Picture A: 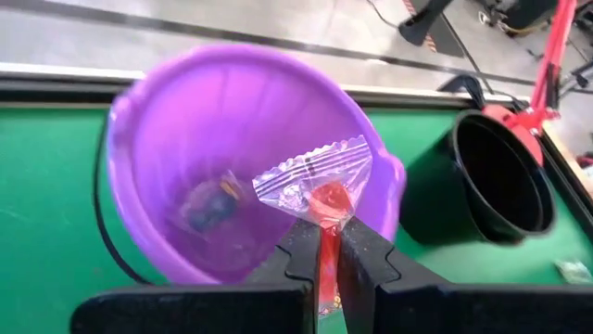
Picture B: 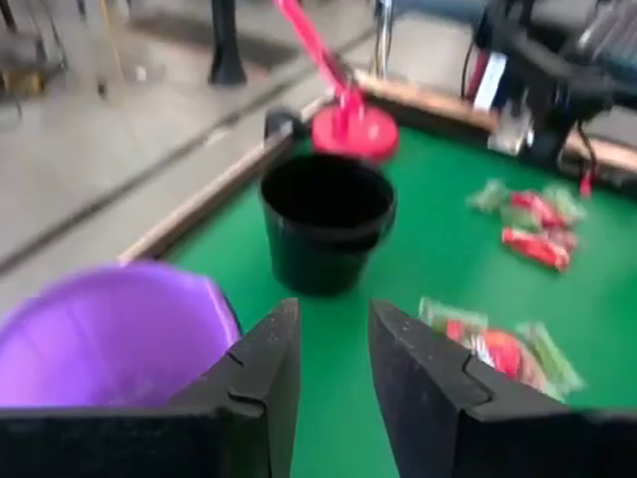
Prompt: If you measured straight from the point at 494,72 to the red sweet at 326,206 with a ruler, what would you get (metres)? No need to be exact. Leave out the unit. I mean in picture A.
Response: 3.63

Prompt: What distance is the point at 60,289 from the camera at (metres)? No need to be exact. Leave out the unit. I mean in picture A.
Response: 0.21

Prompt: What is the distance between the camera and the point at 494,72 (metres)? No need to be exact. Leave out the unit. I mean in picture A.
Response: 3.00

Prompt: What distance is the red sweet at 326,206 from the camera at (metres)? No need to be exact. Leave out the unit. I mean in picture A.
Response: 0.10

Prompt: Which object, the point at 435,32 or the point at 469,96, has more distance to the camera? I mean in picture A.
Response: point at 435,32

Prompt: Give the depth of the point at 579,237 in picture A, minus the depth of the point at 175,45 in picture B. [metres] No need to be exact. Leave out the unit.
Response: -2.63

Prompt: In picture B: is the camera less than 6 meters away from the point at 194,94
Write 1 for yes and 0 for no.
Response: 1

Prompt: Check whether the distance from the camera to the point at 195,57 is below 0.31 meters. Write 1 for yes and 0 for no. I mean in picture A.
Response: 1

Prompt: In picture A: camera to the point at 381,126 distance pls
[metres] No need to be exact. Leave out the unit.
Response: 0.44

